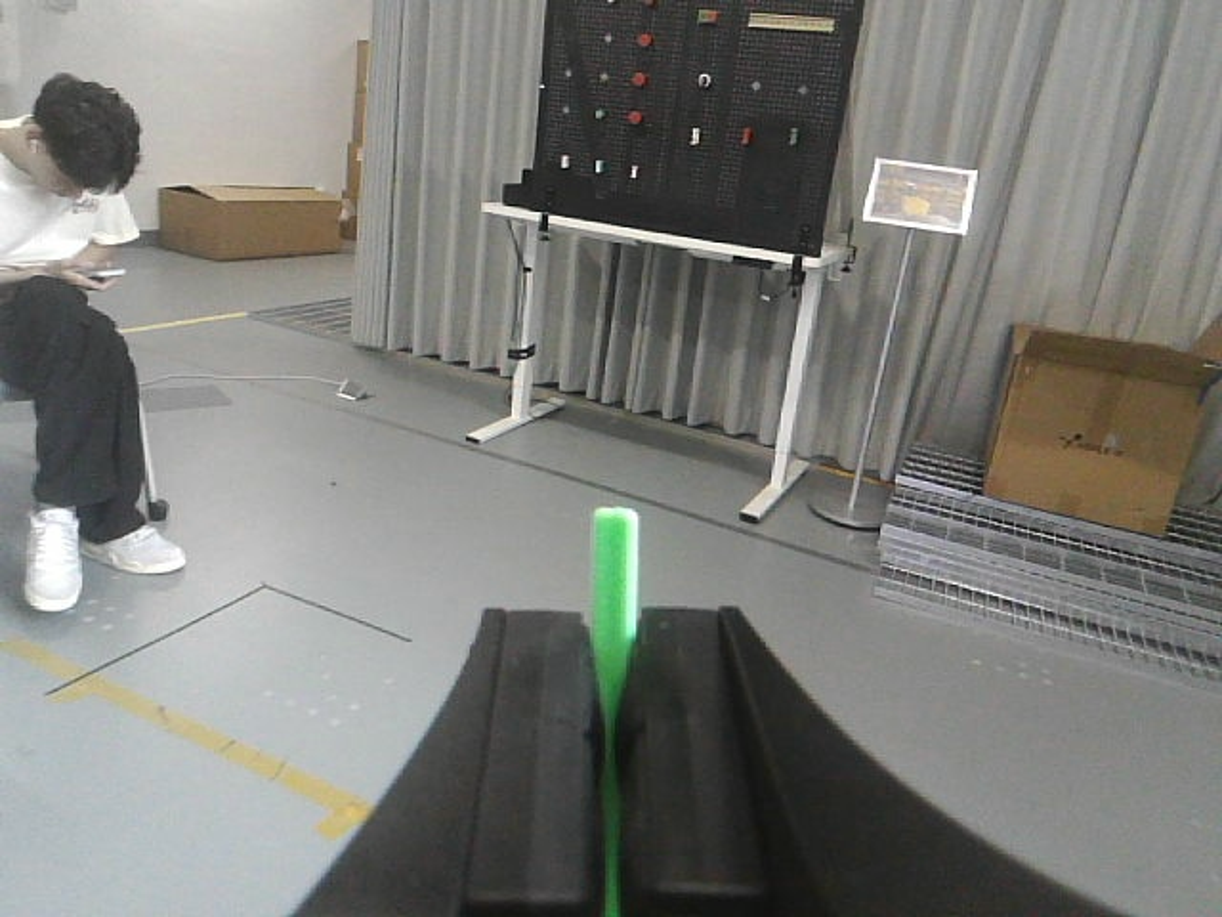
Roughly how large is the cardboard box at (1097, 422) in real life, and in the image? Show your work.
Physical size ≈ 51.9 cm
Edge pixels: (1076, 516), (1115, 343)
Size in the image = √((1115 − 1076)² + (516 − 343)²) = 177 px
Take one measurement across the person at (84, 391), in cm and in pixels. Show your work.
Physical size ≈ 107.1 cm
Edge pixels: (51, 76), (103, 562)
Size in the image = √((103 − 51)² + (562 − 76)²) = 489 px
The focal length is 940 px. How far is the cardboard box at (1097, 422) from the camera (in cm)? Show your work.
Distance from the camera = focal length × physical size / size in the image = 940 × 51.9 / 177 = 275.6 cm
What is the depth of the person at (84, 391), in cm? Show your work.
Distance from the camera = focal length × physical size / size in the image = 940 × 107.1 / 489 = 205.9 cm
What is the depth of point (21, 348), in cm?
196.7
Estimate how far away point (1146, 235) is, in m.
3.02
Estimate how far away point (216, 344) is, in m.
4.16
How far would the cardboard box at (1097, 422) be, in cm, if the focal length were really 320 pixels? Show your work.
Distance from the camera = focal length × physical size / size in the image = 320 × 51.9 / 177 = 93.8 cm
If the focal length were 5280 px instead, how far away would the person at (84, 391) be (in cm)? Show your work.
Distance from the camera = focal length × physical size / size in the image = 5280 × 107.1 / 489 = 1156.4 cm
